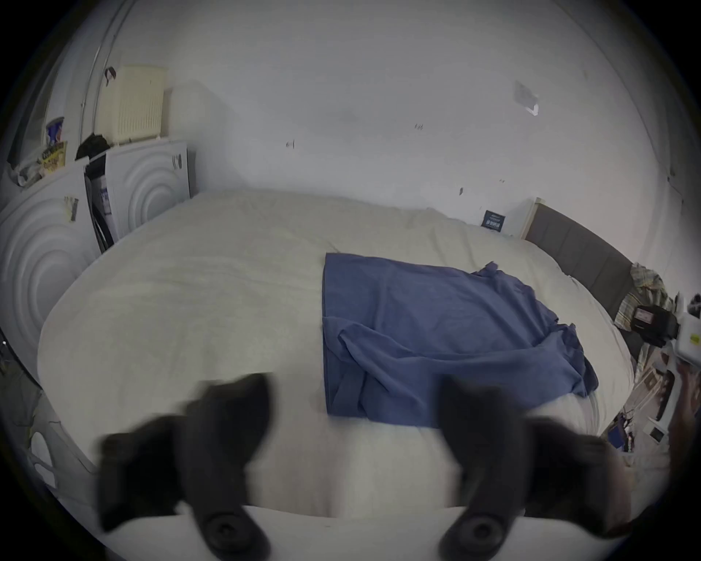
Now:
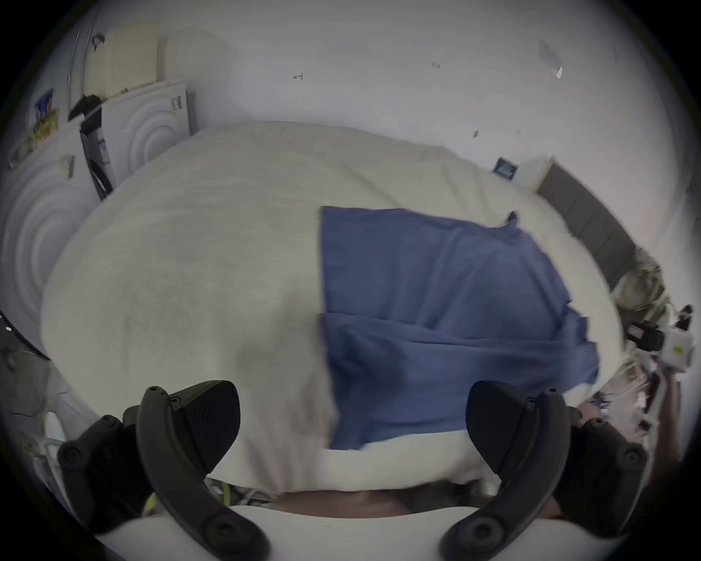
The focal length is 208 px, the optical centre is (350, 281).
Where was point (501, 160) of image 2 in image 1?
[488, 213]
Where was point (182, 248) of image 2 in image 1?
[168, 325]
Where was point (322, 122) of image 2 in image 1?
[313, 191]
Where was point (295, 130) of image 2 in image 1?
[286, 201]
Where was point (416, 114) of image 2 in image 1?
[402, 179]
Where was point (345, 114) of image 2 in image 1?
[336, 182]
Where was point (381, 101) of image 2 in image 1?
[368, 168]
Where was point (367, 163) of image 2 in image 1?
[354, 236]
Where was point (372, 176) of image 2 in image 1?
[357, 251]
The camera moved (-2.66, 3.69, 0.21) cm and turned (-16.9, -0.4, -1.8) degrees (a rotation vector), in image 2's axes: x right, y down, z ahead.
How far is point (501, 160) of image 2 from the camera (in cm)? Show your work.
Match in image 1: (488, 213)
Lens distortion: too large to triangulate
Estimated depth ≈ 91.9 cm
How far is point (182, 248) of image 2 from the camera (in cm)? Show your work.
Match in image 1: (168, 325)
Lens distortion: too large to triangulate
Estimated depth ≈ 24.6 cm
